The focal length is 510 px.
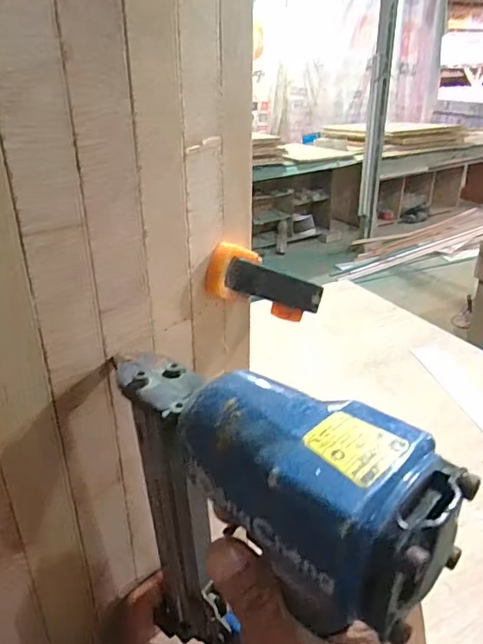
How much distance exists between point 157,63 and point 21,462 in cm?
19.9

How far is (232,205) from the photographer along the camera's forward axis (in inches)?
12.15

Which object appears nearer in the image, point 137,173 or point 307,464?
point 307,464

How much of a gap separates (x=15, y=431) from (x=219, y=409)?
0.11 m

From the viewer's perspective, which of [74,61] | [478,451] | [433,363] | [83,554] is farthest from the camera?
[433,363]

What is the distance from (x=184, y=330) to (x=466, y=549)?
0.84m

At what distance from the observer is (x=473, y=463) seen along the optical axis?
107.0 centimetres

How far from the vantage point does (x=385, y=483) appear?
0.16m

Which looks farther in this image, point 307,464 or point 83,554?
point 83,554

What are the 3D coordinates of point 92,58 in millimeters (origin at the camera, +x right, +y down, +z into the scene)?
(-61, -108, 210)

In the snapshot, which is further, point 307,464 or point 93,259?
point 93,259

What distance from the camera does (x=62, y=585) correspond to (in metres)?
0.30

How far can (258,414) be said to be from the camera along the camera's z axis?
188mm

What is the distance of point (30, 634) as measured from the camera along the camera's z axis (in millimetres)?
291

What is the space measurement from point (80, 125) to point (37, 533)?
0.679ft

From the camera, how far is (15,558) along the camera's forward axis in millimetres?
269

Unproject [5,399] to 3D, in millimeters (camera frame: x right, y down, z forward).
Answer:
(-107, 35, 234)

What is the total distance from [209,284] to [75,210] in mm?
99

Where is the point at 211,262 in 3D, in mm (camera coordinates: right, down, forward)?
(-18, -35, 303)

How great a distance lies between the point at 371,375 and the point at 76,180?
125.3 centimetres

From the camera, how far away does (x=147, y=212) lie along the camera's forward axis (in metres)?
0.26

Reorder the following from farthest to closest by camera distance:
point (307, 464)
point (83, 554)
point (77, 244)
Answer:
point (83, 554) → point (77, 244) → point (307, 464)

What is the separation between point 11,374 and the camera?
231mm
